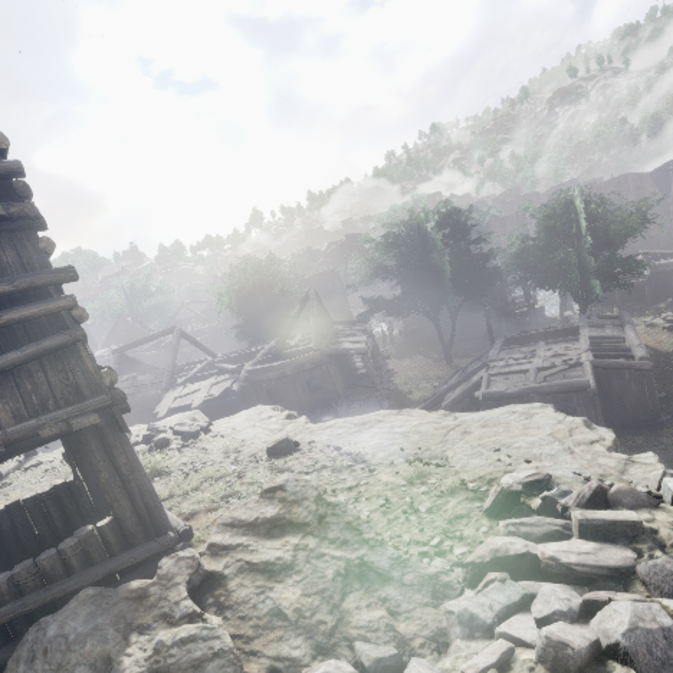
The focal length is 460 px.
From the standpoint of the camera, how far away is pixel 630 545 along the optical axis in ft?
15.3

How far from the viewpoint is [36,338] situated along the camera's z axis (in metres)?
6.41

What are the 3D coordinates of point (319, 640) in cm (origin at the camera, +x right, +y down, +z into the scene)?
(-17, 300, 426)

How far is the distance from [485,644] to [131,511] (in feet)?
18.0

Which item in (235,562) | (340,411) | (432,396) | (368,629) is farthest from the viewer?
(432,396)

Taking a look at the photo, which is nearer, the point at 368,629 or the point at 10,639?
the point at 368,629

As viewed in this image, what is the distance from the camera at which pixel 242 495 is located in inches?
348

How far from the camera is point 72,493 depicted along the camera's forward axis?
30.5ft

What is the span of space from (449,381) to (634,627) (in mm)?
27302

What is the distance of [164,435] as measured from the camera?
45.7 ft

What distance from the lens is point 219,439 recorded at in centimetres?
1335

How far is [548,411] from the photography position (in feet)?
31.4

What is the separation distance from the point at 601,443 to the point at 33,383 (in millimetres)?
8735

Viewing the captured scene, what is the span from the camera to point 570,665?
3320mm

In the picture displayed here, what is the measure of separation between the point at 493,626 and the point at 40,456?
58.9 ft

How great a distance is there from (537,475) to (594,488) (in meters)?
1.13

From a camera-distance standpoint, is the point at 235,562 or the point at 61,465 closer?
the point at 235,562

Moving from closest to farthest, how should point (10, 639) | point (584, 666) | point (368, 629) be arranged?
point (584, 666)
point (368, 629)
point (10, 639)

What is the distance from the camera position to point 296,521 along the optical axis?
5457 millimetres

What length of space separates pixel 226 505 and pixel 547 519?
5.74m

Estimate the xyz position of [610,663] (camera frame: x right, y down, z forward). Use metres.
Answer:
(2.16, 2.59, 3.44)

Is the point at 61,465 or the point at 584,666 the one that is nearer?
the point at 584,666

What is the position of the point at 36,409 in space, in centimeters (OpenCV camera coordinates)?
(-421, 104, 631)
